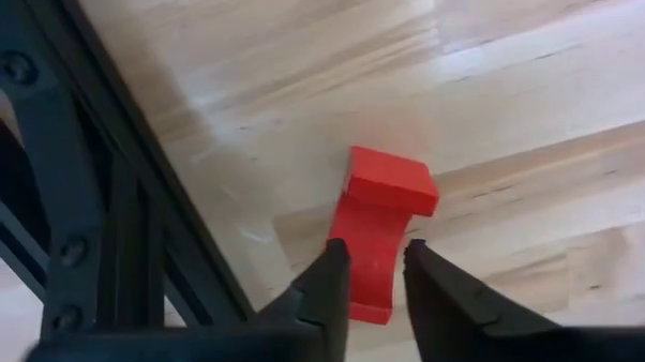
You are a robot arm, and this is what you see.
> how much do we shift the wrist sideways to center the fingers on the red block at pixel (x=389, y=191)
right by 0.3 centimetres
> Where along the depth axis is the red block at pixel (x=389, y=191), counting from the camera?
(A) 4.9 centimetres
(B) 23.4 centimetres
(C) 10.7 centimetres
C
